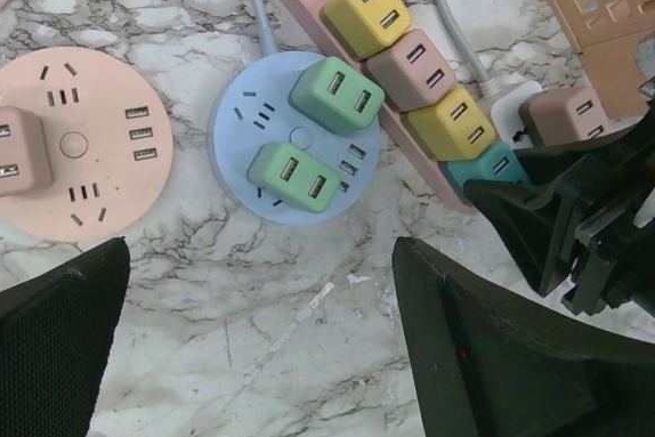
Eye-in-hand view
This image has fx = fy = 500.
fingertip plane to the blue round socket at x=255, y=120 (inches) ... 6
remaining fingertip advance to the teal plug at x=336, y=95 (inches) ... 5
